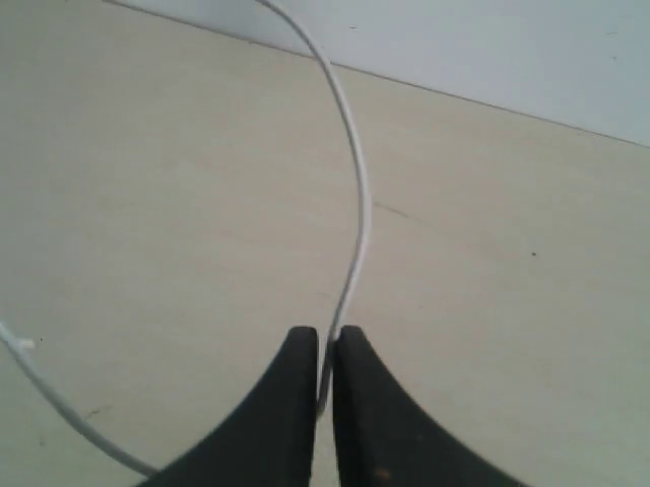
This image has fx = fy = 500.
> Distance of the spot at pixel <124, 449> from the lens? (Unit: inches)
12.0 in
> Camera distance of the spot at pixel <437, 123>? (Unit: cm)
45.0 cm
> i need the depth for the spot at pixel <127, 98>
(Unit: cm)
43.4 cm
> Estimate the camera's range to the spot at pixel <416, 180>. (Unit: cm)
41.9 cm
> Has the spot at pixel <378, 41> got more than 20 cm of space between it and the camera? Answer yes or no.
yes
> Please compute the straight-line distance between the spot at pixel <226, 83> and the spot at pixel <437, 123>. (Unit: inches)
7.6 in
